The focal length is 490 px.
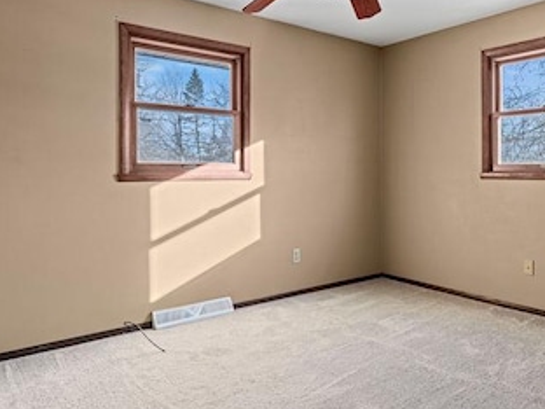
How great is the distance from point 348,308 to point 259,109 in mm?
1837

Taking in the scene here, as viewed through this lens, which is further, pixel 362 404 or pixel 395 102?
pixel 395 102

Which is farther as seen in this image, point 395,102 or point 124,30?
point 395,102

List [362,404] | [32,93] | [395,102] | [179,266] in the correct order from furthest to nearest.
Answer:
1. [395,102]
2. [179,266]
3. [32,93]
4. [362,404]

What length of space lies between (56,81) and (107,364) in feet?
5.93

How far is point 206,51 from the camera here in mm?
3894

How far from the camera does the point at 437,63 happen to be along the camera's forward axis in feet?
14.6

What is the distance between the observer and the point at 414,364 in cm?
295

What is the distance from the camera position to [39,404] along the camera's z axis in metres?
2.58

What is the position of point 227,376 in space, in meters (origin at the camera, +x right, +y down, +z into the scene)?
(-0.24, 0.96, 2.86)

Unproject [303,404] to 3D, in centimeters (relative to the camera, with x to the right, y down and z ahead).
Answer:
(16, 98, 250)

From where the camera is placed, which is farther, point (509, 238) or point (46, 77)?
point (509, 238)

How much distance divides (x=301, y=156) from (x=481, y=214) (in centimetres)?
167

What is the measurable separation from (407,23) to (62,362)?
3721 millimetres

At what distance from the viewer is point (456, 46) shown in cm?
428

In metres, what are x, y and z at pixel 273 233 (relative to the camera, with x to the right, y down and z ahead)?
(0.02, 0.24, 4.39)

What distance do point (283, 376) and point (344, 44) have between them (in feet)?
10.7

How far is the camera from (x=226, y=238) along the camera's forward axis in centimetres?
409

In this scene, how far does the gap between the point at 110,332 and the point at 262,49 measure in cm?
253

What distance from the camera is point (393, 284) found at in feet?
16.0

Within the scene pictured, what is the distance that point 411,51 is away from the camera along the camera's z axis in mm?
4708

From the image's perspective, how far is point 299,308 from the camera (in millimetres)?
4134

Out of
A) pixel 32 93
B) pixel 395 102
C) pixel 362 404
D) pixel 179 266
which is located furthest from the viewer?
pixel 395 102
